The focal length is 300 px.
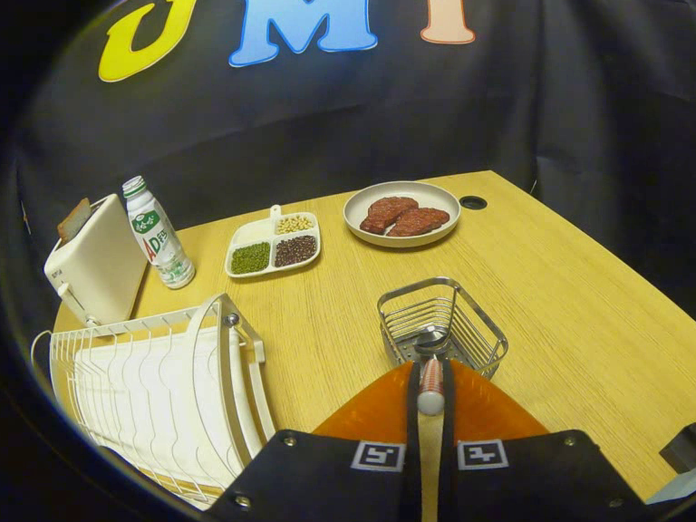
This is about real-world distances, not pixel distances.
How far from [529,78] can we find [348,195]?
74.5cm

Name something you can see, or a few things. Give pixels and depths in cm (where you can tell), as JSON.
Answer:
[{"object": "spoon", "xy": [430, 382]}, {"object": "white plate", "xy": [243, 382], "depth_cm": 25.8}, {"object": "white toaster", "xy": [98, 264]}, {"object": "wooden table", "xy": [575, 319], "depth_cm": 24.9}, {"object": "wire basket", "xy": [442, 325]}, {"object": "white dish rack", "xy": [157, 391]}]

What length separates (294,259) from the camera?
422mm

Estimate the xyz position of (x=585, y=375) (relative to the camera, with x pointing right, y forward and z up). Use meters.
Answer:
(0.208, 0.190, -0.131)

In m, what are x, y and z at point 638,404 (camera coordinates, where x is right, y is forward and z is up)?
(0.242, 0.138, -0.163)

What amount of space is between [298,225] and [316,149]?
1.029 feet

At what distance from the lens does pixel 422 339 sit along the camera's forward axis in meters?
0.273

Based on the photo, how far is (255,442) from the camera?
204 mm

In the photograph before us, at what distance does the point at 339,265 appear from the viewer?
1.362 ft

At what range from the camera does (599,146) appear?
0.548m

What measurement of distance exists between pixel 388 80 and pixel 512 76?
1.349 ft

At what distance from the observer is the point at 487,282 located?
0.333m

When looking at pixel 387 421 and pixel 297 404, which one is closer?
pixel 387 421

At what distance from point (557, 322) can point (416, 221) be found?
0.877ft

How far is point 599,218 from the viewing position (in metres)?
0.639

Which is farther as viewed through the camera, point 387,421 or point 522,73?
point 522,73

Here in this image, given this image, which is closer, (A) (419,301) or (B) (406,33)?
(A) (419,301)

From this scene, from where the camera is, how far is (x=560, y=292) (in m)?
0.288
